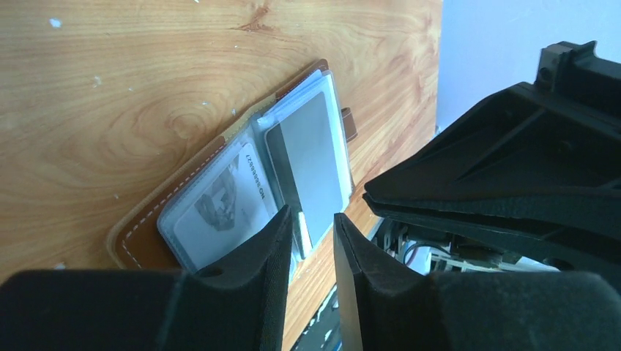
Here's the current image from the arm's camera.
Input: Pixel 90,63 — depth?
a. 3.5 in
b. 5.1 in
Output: a.
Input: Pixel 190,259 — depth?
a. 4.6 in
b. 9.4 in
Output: a.
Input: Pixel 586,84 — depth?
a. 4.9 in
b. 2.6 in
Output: a.
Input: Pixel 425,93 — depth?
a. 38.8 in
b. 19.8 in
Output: b.
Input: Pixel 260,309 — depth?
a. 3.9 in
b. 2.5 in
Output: b.
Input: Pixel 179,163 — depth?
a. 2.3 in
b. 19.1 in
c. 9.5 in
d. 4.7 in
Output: d.
